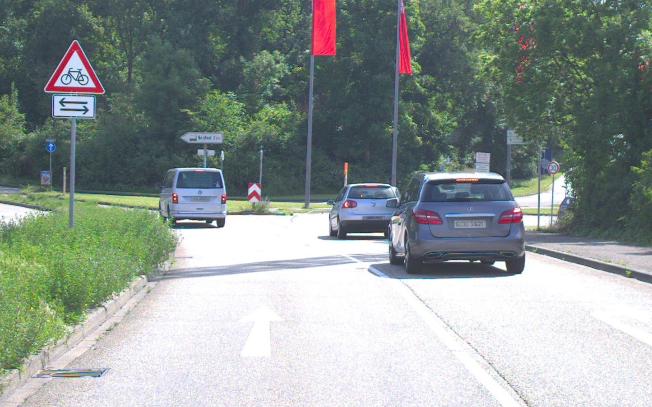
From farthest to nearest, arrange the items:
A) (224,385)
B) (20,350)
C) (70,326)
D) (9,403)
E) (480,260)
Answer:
(480,260)
(70,326)
(224,385)
(20,350)
(9,403)

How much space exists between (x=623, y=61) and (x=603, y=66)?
1.10 m

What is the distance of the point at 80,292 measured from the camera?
45.3 ft

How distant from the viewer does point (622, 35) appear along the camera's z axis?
1468 inches

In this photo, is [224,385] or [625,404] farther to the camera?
[224,385]

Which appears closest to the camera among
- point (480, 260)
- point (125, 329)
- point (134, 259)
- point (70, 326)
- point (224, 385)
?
point (224, 385)

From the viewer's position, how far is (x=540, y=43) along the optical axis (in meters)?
42.3

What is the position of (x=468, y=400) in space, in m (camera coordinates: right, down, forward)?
(1.01, 1.39, 10.99)

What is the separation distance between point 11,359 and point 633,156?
102ft

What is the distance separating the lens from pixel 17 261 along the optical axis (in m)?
19.3

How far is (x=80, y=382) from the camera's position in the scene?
12111 mm

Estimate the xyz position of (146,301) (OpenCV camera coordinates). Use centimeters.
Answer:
(-222, 121, 1910)

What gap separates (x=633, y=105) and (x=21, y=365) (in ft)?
97.1

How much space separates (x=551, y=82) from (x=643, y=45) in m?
3.77

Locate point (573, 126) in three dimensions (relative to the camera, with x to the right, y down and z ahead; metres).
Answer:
(6.55, -2.03, 41.00)

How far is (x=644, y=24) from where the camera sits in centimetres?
3778

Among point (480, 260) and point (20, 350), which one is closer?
point (20, 350)

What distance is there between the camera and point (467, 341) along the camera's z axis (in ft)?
48.9

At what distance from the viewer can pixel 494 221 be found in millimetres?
22046

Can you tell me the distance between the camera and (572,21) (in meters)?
40.4

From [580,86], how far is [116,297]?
92.2 ft

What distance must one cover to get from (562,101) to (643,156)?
321 cm

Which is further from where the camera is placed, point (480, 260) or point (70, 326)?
point (480, 260)
